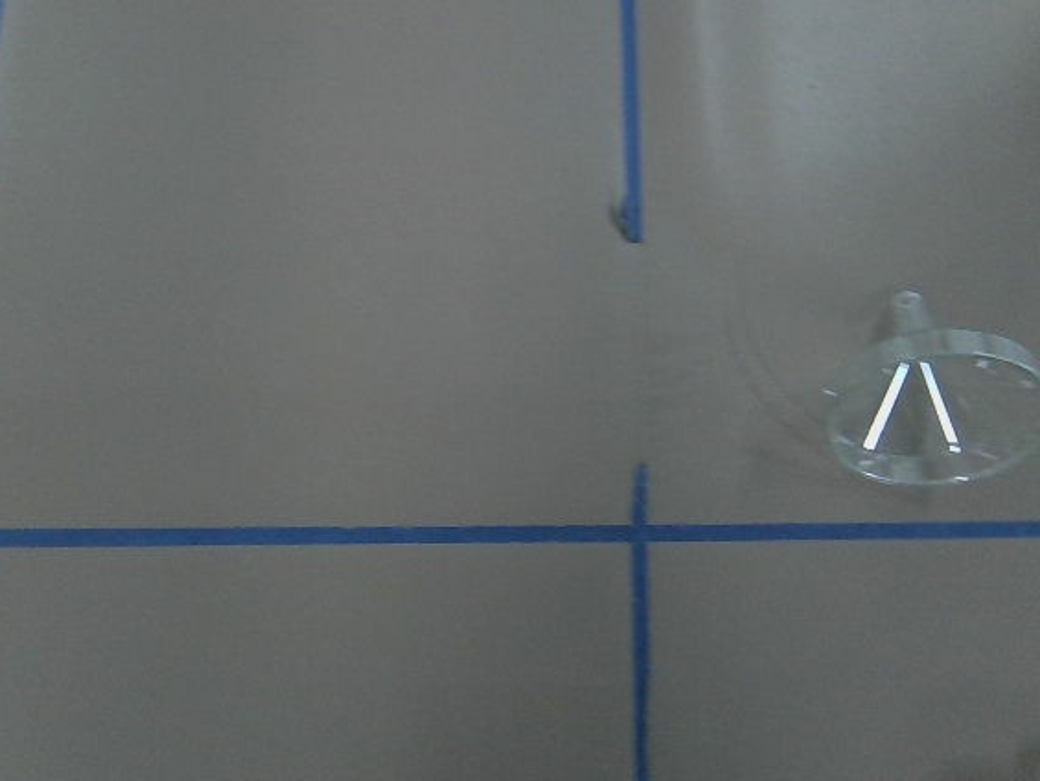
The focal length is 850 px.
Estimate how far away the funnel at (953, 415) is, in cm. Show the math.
Actual span ≈ 11.9 cm
Endpoints: (851, 365), (1028, 453)
Span in pixels = √((1028 - 851)² + (453 - 365)²) = 198 px
Depth = focal length × actual span / span in pixels = 850 × 11.9 / 198 = 51.1 cm
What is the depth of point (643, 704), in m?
0.47
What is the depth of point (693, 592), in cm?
48.8
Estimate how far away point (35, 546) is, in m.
0.47
